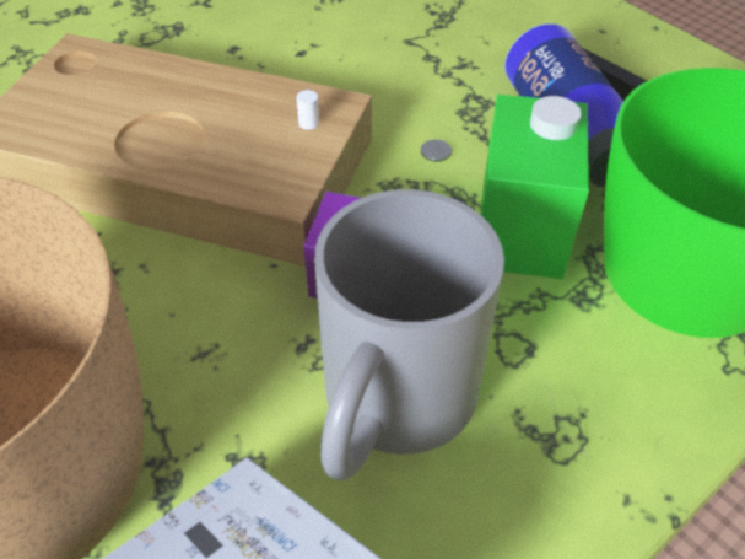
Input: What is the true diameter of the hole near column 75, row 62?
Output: about 2.4 centimeters
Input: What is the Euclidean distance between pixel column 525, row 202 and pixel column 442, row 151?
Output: about 10.7 centimeters
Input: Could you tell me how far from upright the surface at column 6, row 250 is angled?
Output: about 4°
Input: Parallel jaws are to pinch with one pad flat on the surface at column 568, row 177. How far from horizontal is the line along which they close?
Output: about 90°
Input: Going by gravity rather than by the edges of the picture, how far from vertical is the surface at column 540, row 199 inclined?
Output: about 0°
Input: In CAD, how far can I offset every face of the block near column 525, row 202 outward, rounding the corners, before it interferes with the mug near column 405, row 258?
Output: about 4.6 centimeters
